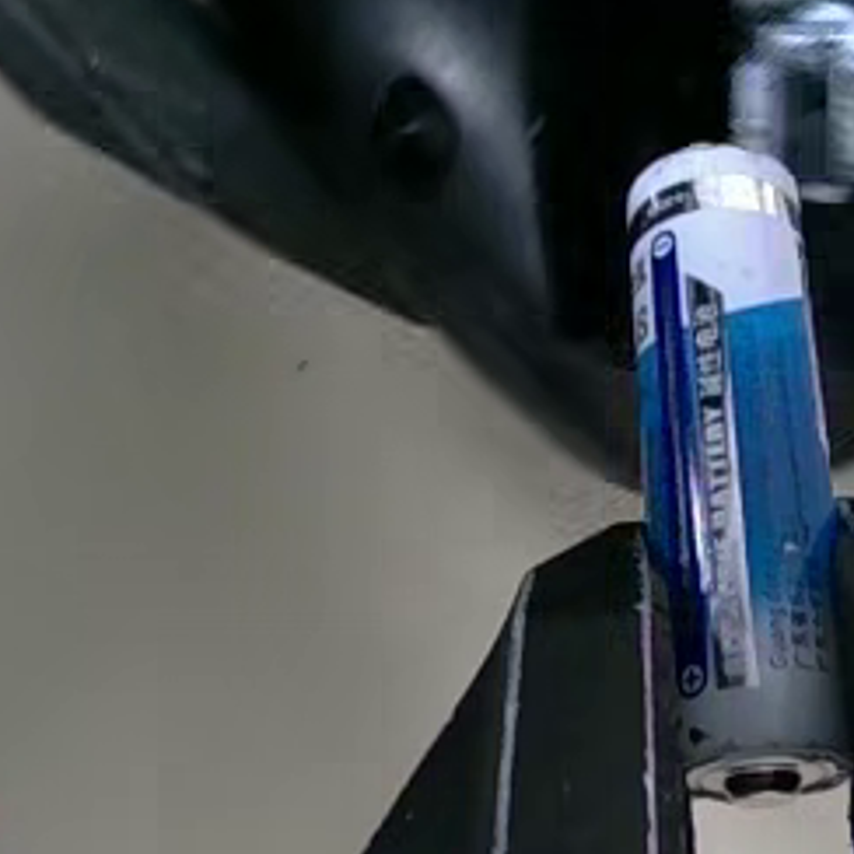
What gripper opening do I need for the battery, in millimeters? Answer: 13
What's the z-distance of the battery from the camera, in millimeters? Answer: 96
